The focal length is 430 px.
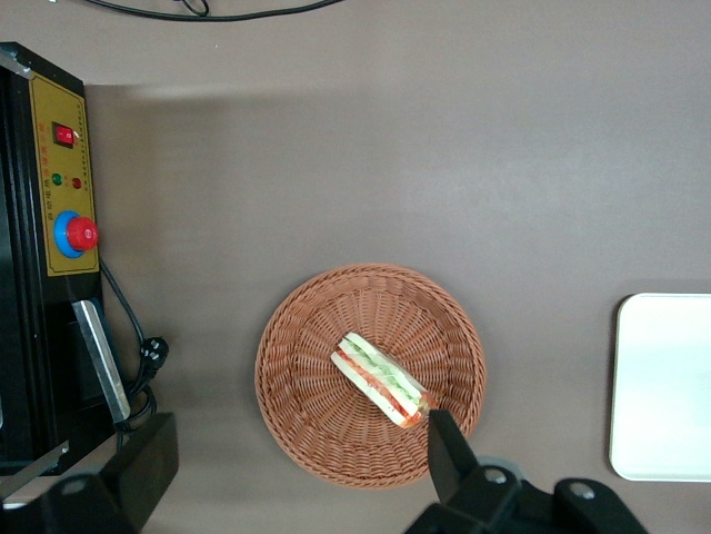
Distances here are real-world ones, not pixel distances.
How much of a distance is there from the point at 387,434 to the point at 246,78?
521 mm

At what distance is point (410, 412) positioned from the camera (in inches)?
18.49

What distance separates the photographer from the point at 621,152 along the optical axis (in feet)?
1.899

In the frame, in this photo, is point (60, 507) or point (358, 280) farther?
point (358, 280)

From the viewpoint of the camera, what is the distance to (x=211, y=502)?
622mm

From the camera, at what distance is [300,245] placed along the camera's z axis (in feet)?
1.949

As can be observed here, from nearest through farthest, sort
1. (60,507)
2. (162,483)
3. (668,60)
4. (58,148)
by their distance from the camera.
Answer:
(60,507)
(162,483)
(58,148)
(668,60)

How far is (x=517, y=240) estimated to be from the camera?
0.589 m

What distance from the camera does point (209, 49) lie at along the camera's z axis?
57.8 centimetres

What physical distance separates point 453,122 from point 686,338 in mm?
438

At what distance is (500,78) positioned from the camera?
57.5 centimetres

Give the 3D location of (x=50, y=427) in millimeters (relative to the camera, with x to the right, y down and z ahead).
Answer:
(-346, 174, 481)

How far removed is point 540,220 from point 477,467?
0.537m

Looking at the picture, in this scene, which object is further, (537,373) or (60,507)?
(537,373)

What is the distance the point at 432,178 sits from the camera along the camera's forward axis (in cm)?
58.5

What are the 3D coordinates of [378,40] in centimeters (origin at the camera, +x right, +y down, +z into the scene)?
(2.6, -31.0, 57.4)

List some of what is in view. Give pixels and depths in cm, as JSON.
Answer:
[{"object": "sandwich", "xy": [380, 382], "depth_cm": 50.5}, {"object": "basket", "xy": [294, 335], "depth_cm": 58.1}]

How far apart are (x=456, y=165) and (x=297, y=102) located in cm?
23.1
